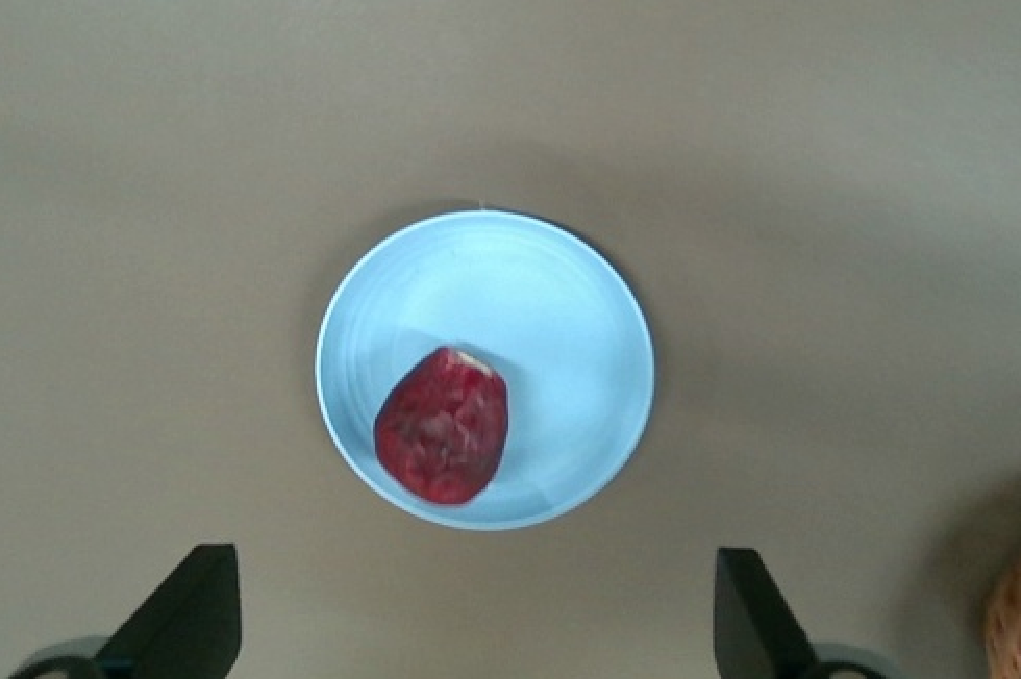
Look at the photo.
**Question:** Would the claim that the dark red apple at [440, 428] is smaller than the blue plate at [501, 286] be incorrect for the real objects?
**Answer:** no

**Question:** Would the claim that the blue plate at [501, 286] is smaller than the dark red apple be incorrect for the real objects?
**Answer:** yes

